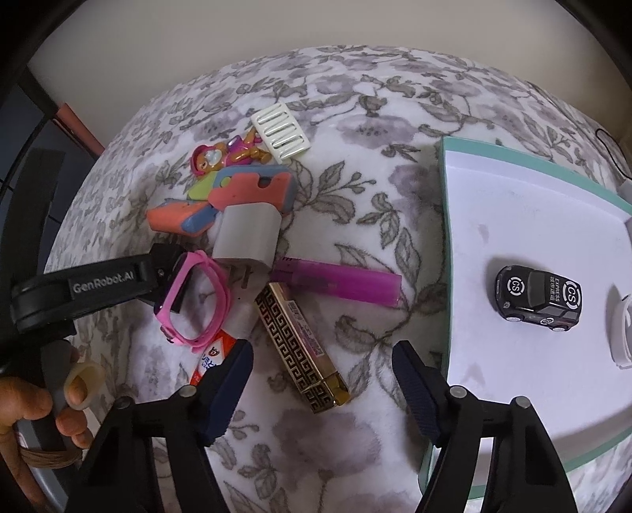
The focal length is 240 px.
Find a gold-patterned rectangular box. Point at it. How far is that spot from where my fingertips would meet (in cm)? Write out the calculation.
Where the fingertips would meet: pixel (322, 345), depth ~ 12.9 cm
Gold-patterned rectangular box: pixel (302, 347), depth ~ 12.6 cm
Forward = object depth - fingertip depth = 12.6 - 12.9 = -0.3 cm
Right of the fingertips ~ -1.1 cm
Down from the fingertips ~ 0.1 cm
Total distance = sqrt(forward**2 + right**2 + down**2) = sqrt((-0.3)**2 + (-1.1)**2 + 0.1**2) = 1.1 cm
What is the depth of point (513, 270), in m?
0.113
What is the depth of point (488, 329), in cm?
12.2
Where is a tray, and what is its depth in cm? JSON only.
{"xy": [514, 190], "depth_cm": 14.4}
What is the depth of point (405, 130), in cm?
18.7
